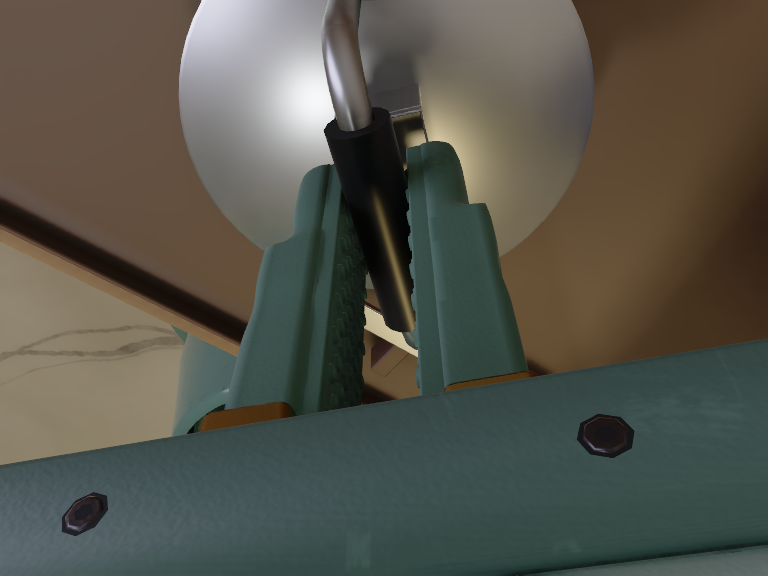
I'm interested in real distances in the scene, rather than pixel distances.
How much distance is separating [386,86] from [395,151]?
0.052 metres

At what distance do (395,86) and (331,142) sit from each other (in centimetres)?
5.5

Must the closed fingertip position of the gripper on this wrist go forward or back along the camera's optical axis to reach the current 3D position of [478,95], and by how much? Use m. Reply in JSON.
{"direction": "forward", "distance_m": 0.022}

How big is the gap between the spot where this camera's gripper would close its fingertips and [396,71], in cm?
3.8

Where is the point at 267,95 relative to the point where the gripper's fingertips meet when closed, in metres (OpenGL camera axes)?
(-0.031, 0.028, -0.022)

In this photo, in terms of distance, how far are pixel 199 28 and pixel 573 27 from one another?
9.1 centimetres

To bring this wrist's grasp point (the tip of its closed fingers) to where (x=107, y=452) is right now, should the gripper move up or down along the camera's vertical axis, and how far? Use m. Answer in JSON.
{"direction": "down", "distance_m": 0.039}

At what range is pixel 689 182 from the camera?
24.4 cm

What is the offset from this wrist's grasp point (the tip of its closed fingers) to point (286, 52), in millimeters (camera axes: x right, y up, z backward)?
(-25, 37, -15)

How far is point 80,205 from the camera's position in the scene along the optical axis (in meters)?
0.251

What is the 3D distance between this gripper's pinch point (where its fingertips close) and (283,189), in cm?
4.9

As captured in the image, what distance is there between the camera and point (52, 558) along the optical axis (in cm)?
6.3

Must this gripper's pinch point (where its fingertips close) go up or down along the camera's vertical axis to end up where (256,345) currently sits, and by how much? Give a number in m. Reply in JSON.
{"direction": "down", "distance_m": 0.030}

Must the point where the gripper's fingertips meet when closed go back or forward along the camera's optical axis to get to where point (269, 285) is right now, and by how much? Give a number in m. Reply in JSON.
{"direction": "back", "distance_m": 0.038}

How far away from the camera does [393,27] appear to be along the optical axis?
0.163 m

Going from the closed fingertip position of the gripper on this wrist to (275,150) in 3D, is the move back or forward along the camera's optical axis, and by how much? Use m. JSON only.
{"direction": "forward", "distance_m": 0.032}

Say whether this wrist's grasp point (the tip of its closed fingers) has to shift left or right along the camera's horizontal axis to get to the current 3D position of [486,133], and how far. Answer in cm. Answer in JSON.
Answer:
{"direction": "right", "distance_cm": 2.7}

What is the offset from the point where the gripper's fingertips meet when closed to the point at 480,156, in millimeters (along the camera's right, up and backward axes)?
(26, 15, -33)

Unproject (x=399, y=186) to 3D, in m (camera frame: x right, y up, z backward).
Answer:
(0.003, 0.020, -0.130)

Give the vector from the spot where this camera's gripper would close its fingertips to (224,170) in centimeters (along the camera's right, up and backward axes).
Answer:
(-4.5, 1.1, -3.5)
